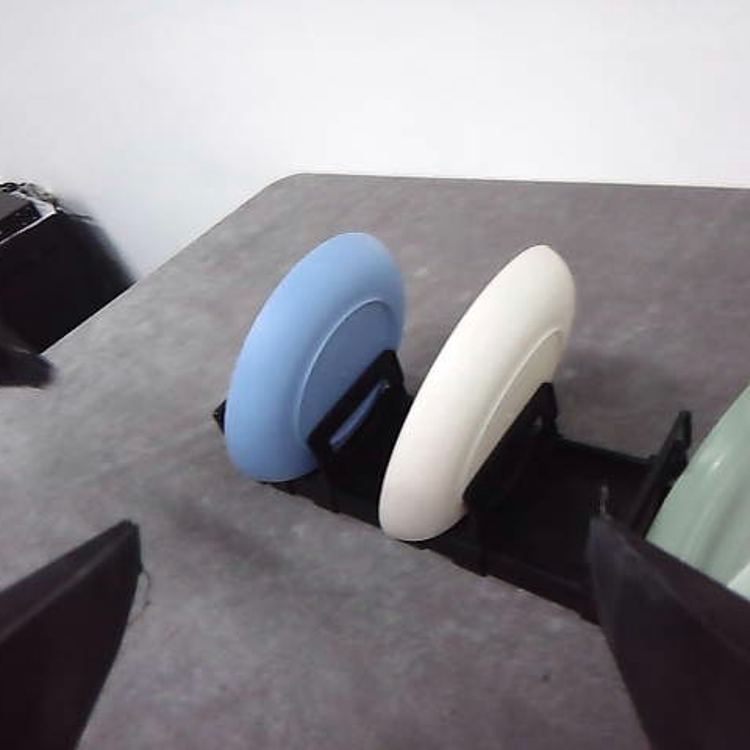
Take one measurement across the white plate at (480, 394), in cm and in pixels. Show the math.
True size ≈ 18.0 cm
Edges: (386, 533), (563, 261)
Size in pixels = √((563 - 386)² + (533 - 261)²) = 325 px
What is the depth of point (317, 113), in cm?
100.1
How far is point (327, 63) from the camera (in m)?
0.930
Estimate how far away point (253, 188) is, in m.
1.219
